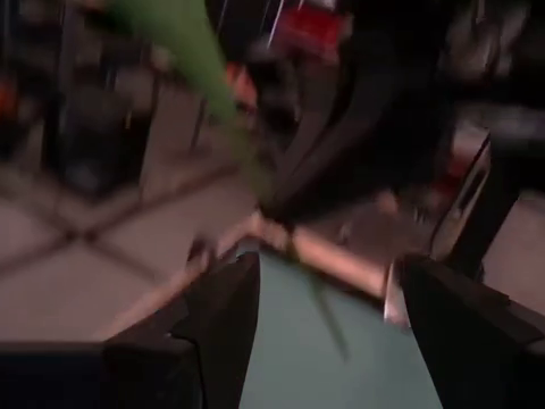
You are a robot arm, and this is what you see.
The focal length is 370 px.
The distance from the camera to the point at (x=184, y=164) is 11 ft.
Depth comparison of the point at (x=98, y=68) and the point at (x=178, y=180): the farther is the point at (x=98, y=68).
Depth-wise, of the point at (x=7, y=132) and the point at (x=344, y=98), the nearer is the point at (x=344, y=98).
Measured from the camera, the point at (x=136, y=115) is 8 ft away.
The point at (x=98, y=122) is at a depth of 7 ft.
